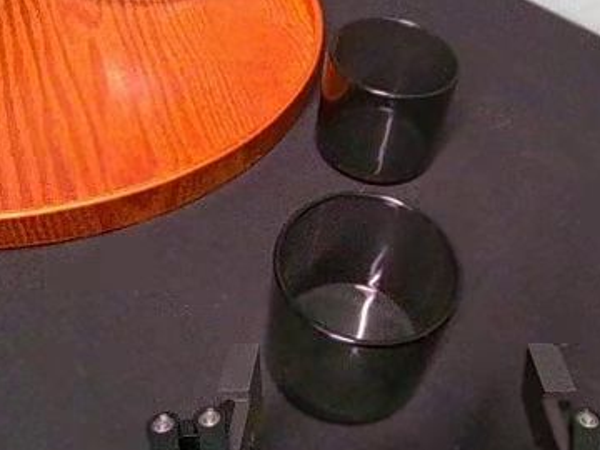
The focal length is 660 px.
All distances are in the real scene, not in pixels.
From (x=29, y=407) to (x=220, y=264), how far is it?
0.088m

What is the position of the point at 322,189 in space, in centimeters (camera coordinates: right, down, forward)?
(1.2, -1.8, 32.3)

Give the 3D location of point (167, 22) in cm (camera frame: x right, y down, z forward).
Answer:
(-8.0, -12.4, 40.2)

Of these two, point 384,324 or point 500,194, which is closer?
point 384,324

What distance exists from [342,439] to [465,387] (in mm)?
54

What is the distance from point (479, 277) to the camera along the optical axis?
11.58 inches

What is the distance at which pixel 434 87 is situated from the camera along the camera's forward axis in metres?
0.333

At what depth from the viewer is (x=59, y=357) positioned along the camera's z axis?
0.845 feet

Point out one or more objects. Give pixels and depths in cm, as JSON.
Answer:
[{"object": "round orange-brown tray", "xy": [85, 90], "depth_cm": 35.4}]

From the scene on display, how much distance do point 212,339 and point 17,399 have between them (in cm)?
6.9

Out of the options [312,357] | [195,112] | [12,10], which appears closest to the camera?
[312,357]

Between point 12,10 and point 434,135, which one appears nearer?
point 434,135

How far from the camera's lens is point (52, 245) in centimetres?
29.1

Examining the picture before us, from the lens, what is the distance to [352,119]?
30.6cm

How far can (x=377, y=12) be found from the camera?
0.434 m

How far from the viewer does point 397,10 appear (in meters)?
0.438

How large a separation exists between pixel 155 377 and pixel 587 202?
0.743 feet

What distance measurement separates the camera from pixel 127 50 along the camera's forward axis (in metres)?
0.379
